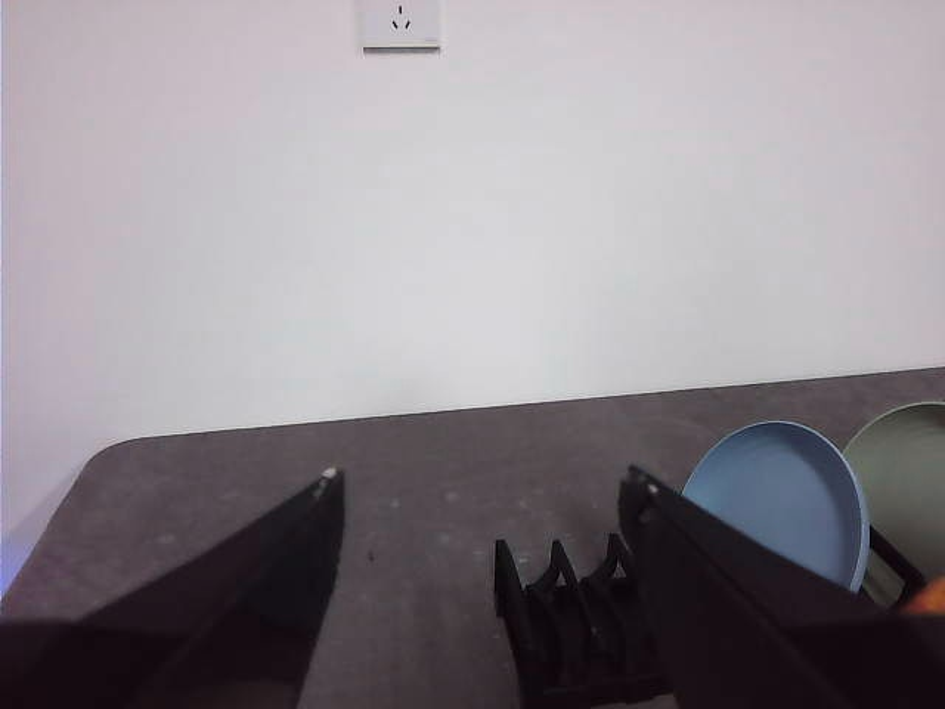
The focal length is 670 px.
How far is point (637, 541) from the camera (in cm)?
12.1
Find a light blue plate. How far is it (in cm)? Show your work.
Location: (772, 479)
Endpoints: (718, 444), (868, 537)
Apparent size = sqrt((868 - 718)^2 + (537 - 444)^2) = 176 px
True size: about 15.3 cm
Distance from the camera = focal length * true size / apparent size = 670 * 15.3 / 176 = 58.2 cm
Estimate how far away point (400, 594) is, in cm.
63.4
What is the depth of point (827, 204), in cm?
92.2
